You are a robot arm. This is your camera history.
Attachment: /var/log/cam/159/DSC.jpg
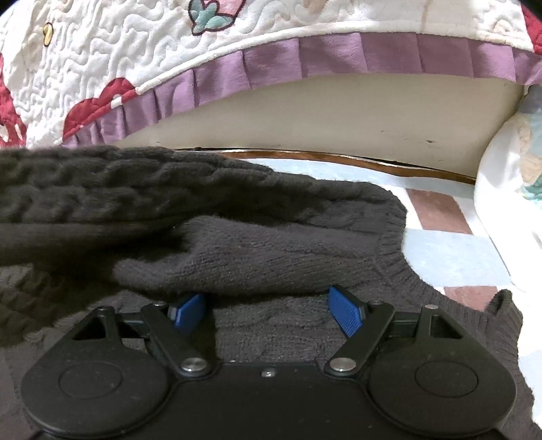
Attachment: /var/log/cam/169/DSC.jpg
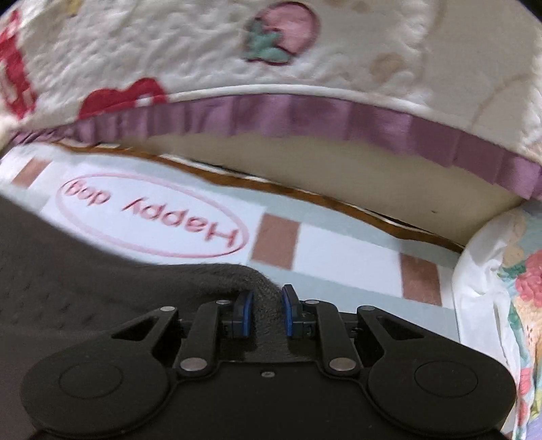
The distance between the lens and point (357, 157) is 24.5 cm.
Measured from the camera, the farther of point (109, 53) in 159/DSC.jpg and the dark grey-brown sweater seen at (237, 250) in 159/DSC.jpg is point (109, 53) in 159/DSC.jpg.
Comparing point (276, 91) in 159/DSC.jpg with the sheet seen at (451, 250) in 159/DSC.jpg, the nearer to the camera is the sheet seen at (451, 250) in 159/DSC.jpg.
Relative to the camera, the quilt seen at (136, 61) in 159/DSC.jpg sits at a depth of 21.9 cm.
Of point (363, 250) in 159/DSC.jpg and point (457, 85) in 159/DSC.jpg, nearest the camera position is point (363, 250) in 159/DSC.jpg.
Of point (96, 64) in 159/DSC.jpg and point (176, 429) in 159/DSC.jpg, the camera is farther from point (96, 64) in 159/DSC.jpg.
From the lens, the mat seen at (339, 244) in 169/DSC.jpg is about 26.5 cm away.
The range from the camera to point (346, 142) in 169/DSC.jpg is 23.5 cm.
